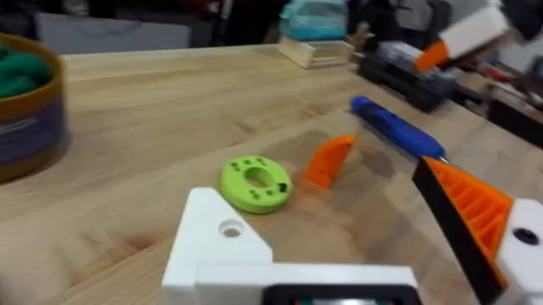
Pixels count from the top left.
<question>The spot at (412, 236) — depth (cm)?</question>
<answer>The spot at (412, 236) sits about 41.2 centimeters away.</answer>
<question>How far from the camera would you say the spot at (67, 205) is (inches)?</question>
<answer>Roughly 12.2 inches from the viewpoint.</answer>
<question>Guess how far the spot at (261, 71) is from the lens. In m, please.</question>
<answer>Depth: 0.699 meters.</answer>
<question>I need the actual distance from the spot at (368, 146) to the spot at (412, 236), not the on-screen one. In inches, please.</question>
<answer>I'd say 7.8 inches.</answer>
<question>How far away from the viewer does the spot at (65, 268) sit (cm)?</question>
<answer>26.2 centimeters.</answer>
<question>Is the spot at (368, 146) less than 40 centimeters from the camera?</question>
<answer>No</answer>
